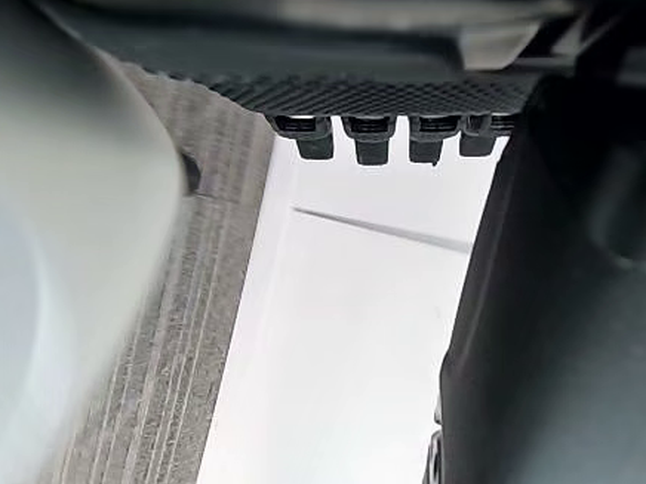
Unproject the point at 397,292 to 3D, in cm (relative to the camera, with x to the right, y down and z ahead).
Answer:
(7.3, 4.7, 42.1)

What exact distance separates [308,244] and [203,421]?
371 millimetres

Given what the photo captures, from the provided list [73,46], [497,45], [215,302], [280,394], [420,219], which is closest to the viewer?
[497,45]

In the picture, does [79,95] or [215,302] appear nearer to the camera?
[79,95]

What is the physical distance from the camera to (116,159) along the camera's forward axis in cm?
12.8

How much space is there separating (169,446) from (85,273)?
2.280 feet

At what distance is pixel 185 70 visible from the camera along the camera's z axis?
0.066 m

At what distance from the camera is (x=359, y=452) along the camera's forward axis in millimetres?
434

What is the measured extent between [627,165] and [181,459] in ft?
2.731

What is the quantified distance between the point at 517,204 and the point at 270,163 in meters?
0.714

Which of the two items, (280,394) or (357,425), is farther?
(280,394)

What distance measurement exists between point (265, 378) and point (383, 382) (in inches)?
10.06

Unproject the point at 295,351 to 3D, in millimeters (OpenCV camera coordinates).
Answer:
(-32, 136, 572)

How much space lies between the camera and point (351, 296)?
19.15 inches

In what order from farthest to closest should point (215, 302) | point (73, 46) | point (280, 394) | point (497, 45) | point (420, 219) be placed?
point (215, 302) > point (280, 394) > point (420, 219) > point (73, 46) > point (497, 45)

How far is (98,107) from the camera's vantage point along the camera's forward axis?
117mm

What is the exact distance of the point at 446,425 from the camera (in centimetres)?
6.3

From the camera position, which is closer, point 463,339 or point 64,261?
point 463,339

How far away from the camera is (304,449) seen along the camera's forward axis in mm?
515

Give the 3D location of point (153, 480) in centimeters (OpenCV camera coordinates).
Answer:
(-25.5, 36.5, 73.6)

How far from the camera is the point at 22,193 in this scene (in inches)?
4.22

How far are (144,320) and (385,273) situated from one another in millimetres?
415

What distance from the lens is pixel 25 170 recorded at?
106mm
